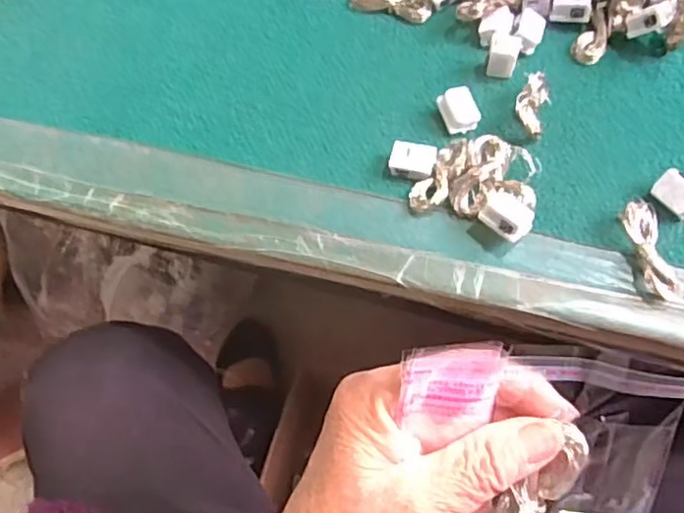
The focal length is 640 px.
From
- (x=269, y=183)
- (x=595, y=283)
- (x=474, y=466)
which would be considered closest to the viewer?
(x=474, y=466)

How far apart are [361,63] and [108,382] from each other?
29.4 cm

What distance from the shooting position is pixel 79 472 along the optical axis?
44.6cm

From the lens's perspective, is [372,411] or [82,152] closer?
[372,411]

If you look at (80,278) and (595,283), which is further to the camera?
(80,278)

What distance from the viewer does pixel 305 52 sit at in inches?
18.27

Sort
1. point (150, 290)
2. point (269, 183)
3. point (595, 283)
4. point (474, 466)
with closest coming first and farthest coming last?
1. point (474, 466)
2. point (595, 283)
3. point (269, 183)
4. point (150, 290)

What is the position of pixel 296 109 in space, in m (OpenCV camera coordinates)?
(-0.032, -0.102, 0.443)

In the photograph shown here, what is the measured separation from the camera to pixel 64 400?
0.46 m

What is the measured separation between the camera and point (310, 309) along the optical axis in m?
0.93

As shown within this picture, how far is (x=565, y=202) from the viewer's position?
0.40 m

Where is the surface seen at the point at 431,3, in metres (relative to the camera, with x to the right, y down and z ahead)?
(0.066, -0.187, 0.470)

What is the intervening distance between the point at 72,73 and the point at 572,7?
0.36 meters

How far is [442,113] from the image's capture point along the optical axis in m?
0.42

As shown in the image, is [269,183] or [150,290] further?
[150,290]

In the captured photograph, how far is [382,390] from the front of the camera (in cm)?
22.8

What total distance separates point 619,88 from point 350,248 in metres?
0.22

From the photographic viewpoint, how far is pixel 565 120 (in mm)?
422

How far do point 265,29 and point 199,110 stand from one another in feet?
0.27

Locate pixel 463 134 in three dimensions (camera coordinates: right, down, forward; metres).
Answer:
(0.080, -0.080, 0.418)

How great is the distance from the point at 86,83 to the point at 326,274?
0.24 meters

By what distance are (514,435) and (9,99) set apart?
0.42m

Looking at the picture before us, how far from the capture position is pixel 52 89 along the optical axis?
0.46m
